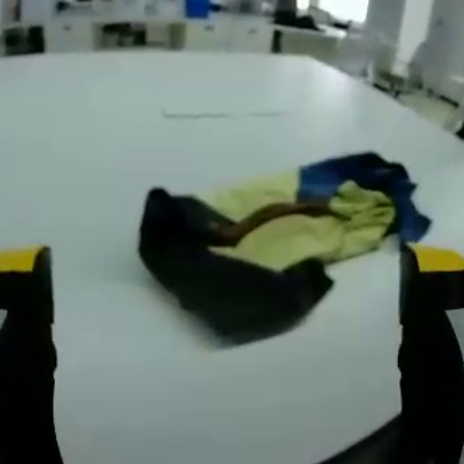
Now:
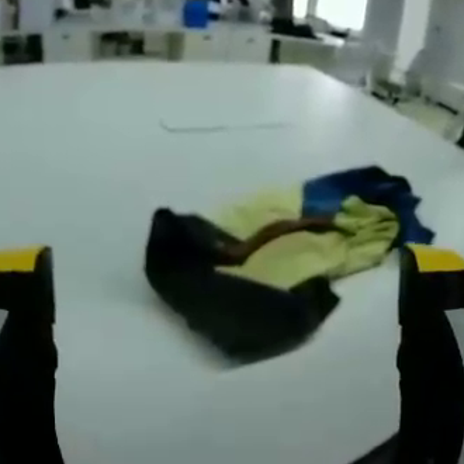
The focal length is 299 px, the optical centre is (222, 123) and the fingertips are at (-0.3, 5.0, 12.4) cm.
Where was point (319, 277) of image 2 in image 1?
[313, 260]
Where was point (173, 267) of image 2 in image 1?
[167, 248]
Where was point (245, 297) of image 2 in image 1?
[239, 278]
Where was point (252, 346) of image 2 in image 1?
[245, 327]
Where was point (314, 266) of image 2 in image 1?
[308, 248]
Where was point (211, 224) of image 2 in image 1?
[206, 205]
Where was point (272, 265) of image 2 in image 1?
[265, 246]
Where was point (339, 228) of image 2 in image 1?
[335, 212]
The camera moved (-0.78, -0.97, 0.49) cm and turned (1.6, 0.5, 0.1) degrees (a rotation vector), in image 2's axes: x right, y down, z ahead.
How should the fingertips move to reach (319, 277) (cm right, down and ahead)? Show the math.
Match in image 1: (313, 260)
Lens distortion: too large to triangulate
Estimated depth ≈ 25.4 cm
Right of the camera ≈ 9.5 cm
Down from the camera ≈ 15.1 cm
From the fingertips = (right, down, depth) - fingertips = (9.5, 15.1, 25.4) - (-0.3, 5.0, 12.4) = (9.8, 10.1, 13.0) cm
Between the fingers? no
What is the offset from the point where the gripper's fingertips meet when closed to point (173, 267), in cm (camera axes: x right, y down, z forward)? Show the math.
Match in image 1: (167, 248)
Lens distortion: too large to triangulate
Estimated depth ≈ 24.2 cm
Right of the camera ≈ -4.4 cm
Down from the camera ≈ 12.8 cm
From the fingertips = (right, down, depth) - fingertips = (-4.4, 12.8, 24.2) - (-0.3, 5.0, 12.4) = (-4.1, 7.8, 11.8) cm
Between the fingers? no
